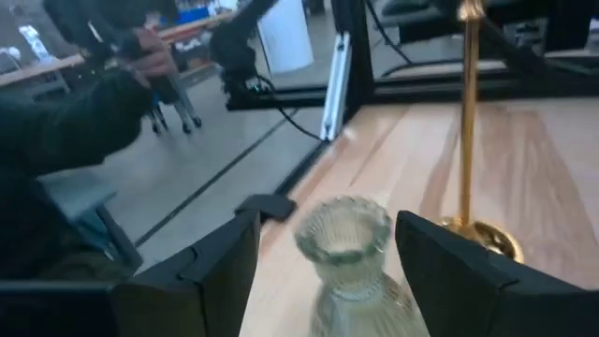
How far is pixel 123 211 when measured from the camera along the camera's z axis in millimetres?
1818

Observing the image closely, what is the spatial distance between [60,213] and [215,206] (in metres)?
1.07

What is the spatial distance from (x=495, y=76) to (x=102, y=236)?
0.88 meters

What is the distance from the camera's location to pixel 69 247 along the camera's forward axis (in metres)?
0.65

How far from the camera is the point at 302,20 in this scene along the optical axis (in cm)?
333.3

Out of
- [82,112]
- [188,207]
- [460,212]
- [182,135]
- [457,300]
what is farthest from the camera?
[182,135]

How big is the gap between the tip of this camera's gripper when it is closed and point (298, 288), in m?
0.12

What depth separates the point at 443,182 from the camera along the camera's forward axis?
0.26 metres

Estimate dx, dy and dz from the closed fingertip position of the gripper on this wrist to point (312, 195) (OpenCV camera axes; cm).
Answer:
(0.0, 0.6, 18.5)

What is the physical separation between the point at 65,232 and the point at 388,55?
2.384ft

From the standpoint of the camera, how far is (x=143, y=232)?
61.70 inches

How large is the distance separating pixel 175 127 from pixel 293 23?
1.71 m

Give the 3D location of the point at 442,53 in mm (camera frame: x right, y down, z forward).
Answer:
(253, -208, 541)

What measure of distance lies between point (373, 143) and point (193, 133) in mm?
2575

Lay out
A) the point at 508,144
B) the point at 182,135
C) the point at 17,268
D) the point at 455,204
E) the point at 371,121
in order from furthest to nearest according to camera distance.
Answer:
the point at 182,135 → the point at 17,268 → the point at 371,121 → the point at 508,144 → the point at 455,204

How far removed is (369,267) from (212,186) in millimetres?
1767

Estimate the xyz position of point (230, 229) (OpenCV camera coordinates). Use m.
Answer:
(-0.020, 0.017, 0.085)

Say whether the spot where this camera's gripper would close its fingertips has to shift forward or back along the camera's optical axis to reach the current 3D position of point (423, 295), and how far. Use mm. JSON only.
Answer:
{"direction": "back", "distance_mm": 25}

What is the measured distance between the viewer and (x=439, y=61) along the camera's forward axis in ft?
1.62

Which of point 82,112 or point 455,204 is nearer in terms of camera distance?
point 455,204

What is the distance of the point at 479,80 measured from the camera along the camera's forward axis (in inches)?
15.08

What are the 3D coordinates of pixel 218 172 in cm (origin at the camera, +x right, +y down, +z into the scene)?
(-51.9, 1.6, 192.3)

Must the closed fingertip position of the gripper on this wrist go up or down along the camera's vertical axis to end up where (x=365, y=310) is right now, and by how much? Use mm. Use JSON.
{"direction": "down", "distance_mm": 40}

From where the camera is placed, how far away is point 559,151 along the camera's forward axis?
25.8 cm

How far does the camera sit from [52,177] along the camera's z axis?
59.1 centimetres

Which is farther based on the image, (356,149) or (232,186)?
(232,186)

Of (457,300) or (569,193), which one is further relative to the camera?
(569,193)
